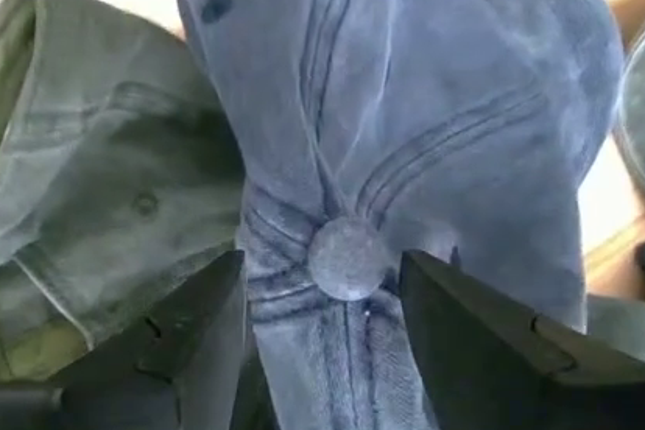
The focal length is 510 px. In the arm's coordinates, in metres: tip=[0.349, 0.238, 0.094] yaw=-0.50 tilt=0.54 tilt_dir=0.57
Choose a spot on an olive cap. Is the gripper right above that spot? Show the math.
Olive cap: pixel (55, 214)
Going straight down, the gripper lands at: (313, 266)
Error right in the picture ≈ -0.067 m
Error up in the picture ≈ 0.015 m
Picture right, in the arm's axes = (cos(yaw), sin(yaw)) = (cos(-0.50), sin(-0.50)) = (0.878, -0.479)
Picture up, in the arm's axes = (-sin(yaw), cos(yaw)) = (0.479, 0.878)
Move = error right × picture right + error up × picture up = -0.067 × (0.878, -0.479) + 0.015 × (0.479, 0.878) = (-0.052, 0.045) m
New position = tip + move = (0.349, 0.238) + (-0.052, 0.045) = (0.297, 0.283) m
Length of the move = √((-0.052)² + 0.045²) = 0.069 m
Lined up (within 0.02 m)? 0.069 ≥ 0.02, so no
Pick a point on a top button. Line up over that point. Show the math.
Top button: pixel (348, 259)
Going straight down, the gripper lands at: (313, 266)
Error right in the picture ≈ 0.008 m
Error up in the picture ≈ 0.002 m
Picture right, in the arm's axes = (cos(yaw), sin(yaw)) = (cos(-0.50), sin(-0.50)) = (0.878, -0.479)
Picture up, in the arm's axes = (-sin(yaw), cos(yaw)) = (0.479, 0.878)
Move = error right × picture right + error up × picture up = 0.008 × (0.878, -0.479) + 0.002 × (0.479, 0.878) = (0.008, -0.002) m
New position = tip + move = (0.349, 0.238) + (0.008, -0.002) = (0.357, 0.236) m
Length of the move = √(0.008² + (-0.002)²) = 0.008 m
Lined up before moving (within 0.02 m)? 0.008 < 0.02, so yes
